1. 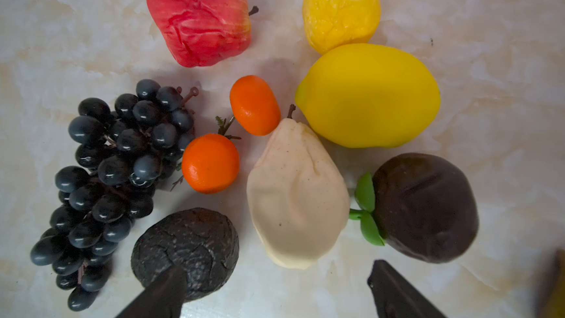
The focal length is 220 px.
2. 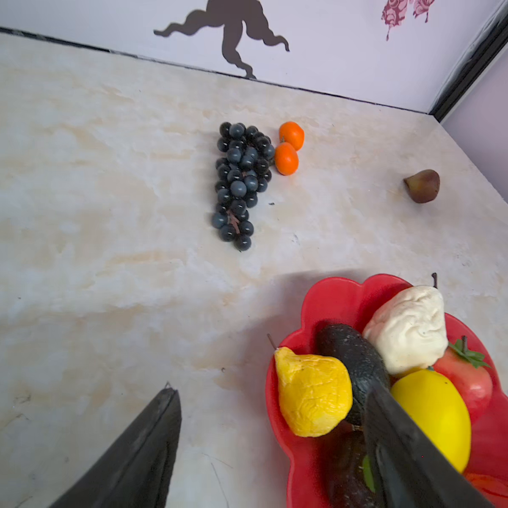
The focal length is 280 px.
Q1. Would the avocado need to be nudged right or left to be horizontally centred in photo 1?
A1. right

